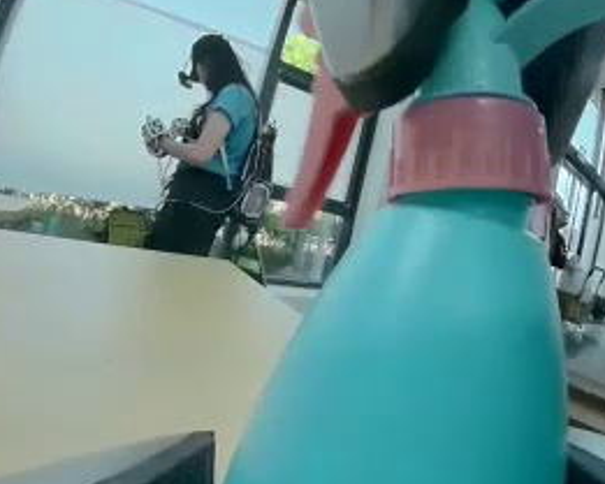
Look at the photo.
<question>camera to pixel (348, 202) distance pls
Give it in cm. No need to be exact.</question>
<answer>Around 282 centimetres.</answer>
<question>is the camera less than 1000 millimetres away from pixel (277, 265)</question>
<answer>No.</answer>
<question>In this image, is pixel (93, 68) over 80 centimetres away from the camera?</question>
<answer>Yes.</answer>
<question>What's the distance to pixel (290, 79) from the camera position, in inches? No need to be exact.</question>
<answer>Around 96 inches.</answer>
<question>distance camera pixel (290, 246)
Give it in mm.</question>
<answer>Around 2786 millimetres.</answer>
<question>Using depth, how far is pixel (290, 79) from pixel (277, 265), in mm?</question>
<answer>Around 1398 millimetres.</answer>
